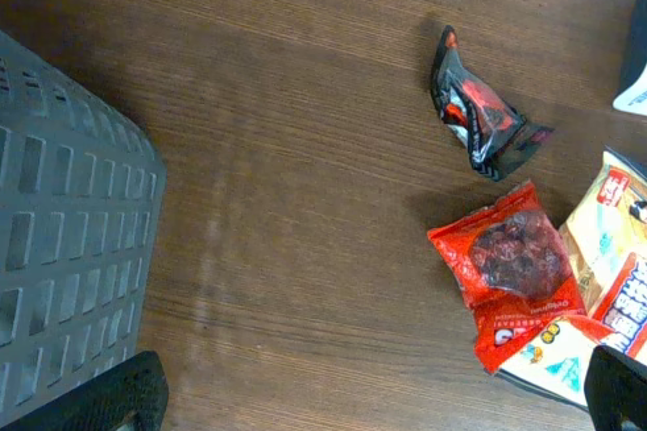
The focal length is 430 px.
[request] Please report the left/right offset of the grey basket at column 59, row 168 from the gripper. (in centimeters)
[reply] 16.4 cm left.
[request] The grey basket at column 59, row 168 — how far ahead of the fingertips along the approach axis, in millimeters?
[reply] About 137 mm.
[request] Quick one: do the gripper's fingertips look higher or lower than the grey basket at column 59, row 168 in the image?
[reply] Lower.
